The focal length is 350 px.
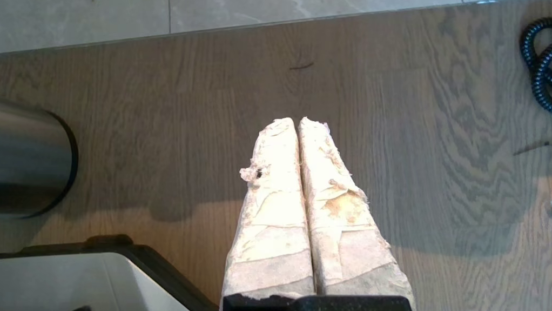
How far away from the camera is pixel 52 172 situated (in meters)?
0.640

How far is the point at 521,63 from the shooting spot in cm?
68.2

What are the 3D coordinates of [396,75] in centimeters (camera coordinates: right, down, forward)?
(24.0, -15.9, 69.2)

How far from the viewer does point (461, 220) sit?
0.651m

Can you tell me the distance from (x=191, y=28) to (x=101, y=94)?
0.772 ft

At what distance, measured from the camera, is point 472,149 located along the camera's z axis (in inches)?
26.19

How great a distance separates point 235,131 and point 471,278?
0.522m

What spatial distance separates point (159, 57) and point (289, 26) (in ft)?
0.929

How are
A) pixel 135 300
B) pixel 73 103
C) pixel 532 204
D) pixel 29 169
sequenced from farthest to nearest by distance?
pixel 73 103 → pixel 532 204 → pixel 29 169 → pixel 135 300

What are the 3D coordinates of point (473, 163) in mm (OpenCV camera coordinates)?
(375, 14, 662)

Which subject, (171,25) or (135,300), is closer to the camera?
(135,300)

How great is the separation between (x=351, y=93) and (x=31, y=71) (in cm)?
68.7

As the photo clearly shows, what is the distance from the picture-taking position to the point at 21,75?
737mm

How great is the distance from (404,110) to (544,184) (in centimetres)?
29.1

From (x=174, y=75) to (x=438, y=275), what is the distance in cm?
64.5

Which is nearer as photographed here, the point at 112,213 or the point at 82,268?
the point at 82,268

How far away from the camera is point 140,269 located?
1.386 ft

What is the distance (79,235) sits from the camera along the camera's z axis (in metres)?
0.689

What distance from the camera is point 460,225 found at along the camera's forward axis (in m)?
0.651

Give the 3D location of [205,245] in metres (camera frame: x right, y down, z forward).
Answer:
(-0.136, 0.175, 0.672)

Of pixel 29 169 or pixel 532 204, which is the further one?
pixel 532 204

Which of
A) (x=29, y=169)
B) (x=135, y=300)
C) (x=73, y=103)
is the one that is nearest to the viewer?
(x=135, y=300)

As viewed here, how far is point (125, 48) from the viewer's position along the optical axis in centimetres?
73.2
